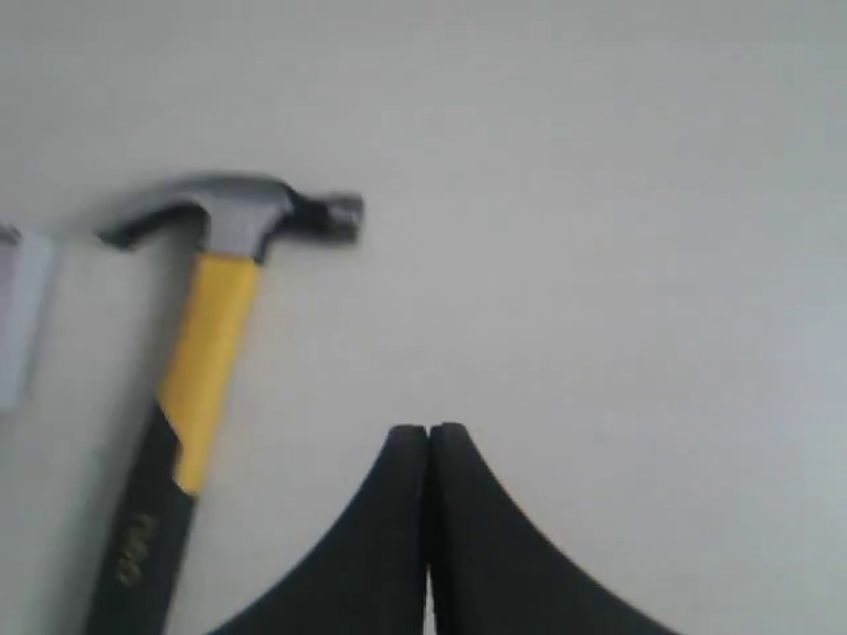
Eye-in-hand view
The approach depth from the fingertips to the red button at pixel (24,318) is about 17.1 centimeters.
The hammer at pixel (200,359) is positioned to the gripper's left.
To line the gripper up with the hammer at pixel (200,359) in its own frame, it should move 9.1 centimeters left and 4.7 centimeters down.
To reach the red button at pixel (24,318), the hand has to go left.
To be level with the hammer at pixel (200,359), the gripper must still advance 14.4 centimeters.
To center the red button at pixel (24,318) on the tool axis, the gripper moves 17.6 centimeters left and 3.9 centimeters down.
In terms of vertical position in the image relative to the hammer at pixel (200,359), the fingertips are further down.
